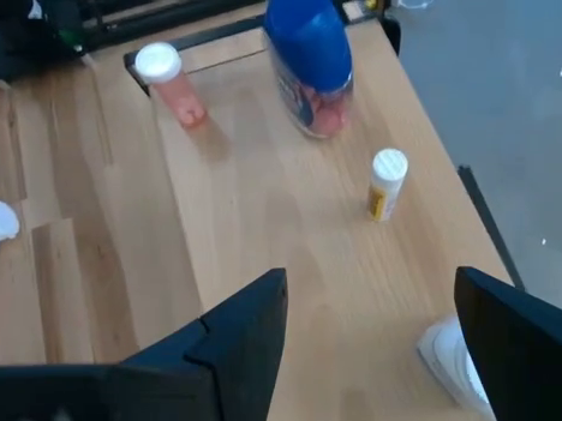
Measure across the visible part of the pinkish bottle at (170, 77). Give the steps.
Physical size ≈ 6.6 cm
Endpoints: (145, 47), (206, 120)
Size in the image = √((206 - 145)² + (120 - 47)²) = 95 px
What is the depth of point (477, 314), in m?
0.09
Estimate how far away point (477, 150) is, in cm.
140.3
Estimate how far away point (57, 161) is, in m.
0.45
